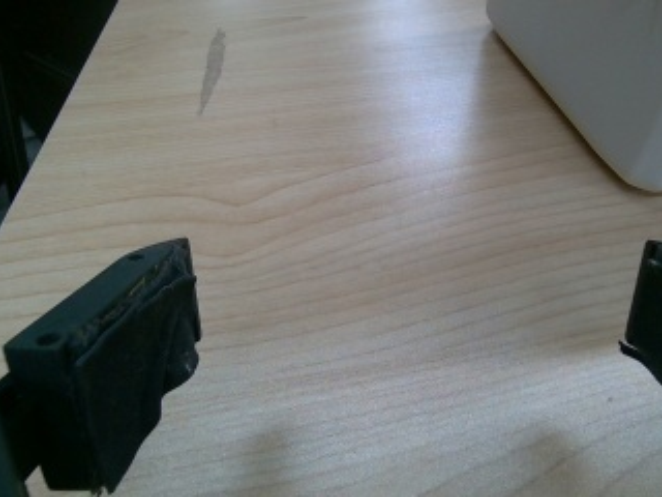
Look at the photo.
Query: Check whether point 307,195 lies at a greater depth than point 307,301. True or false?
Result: true
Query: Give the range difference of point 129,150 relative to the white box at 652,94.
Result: 0.068 meters behind.
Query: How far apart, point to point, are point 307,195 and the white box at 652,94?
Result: About 0.122 meters.
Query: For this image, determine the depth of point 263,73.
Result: 0.238 meters, roughly.
